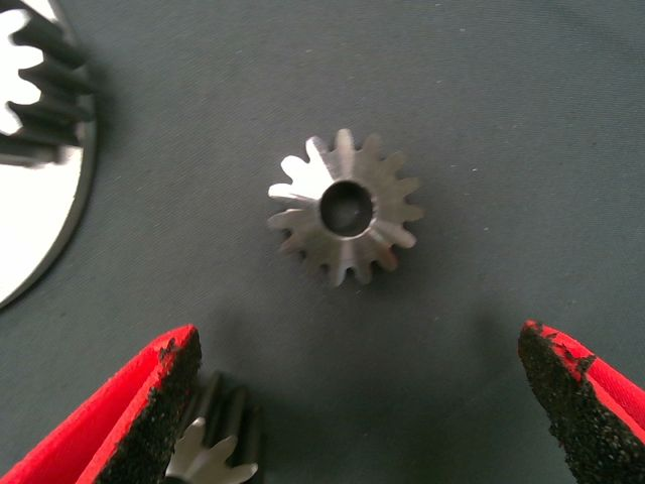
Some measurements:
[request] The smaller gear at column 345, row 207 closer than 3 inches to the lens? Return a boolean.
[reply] False
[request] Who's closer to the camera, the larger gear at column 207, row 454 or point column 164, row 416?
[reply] Point column 164, row 416.
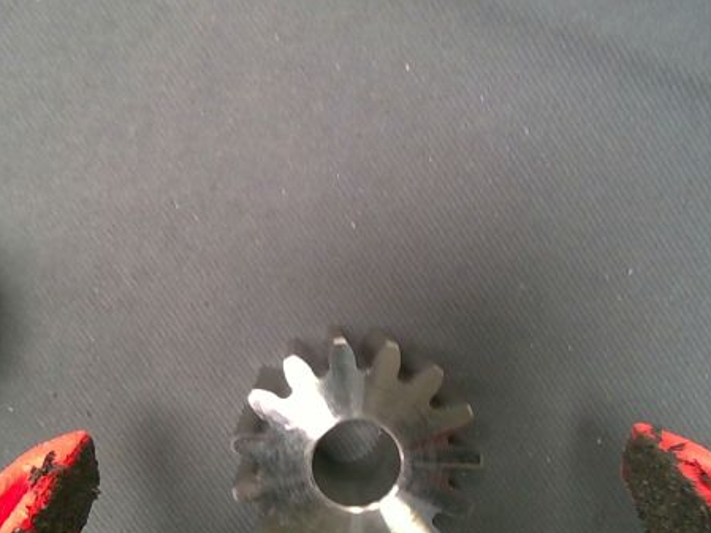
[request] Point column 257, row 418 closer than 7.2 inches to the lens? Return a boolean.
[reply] True
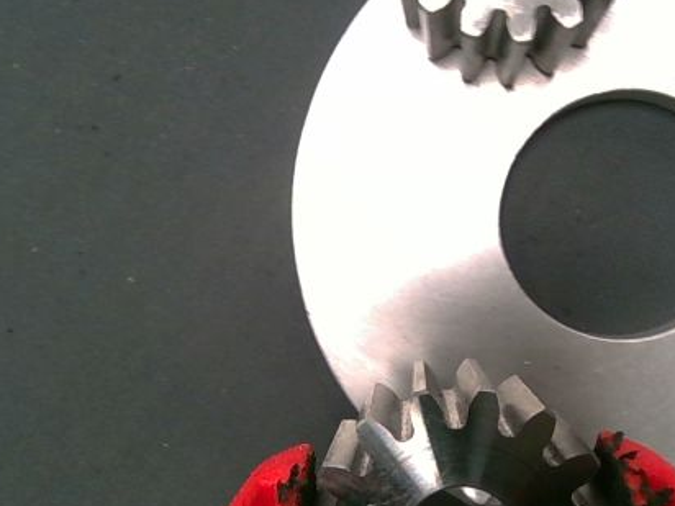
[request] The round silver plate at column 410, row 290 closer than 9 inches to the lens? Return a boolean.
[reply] True
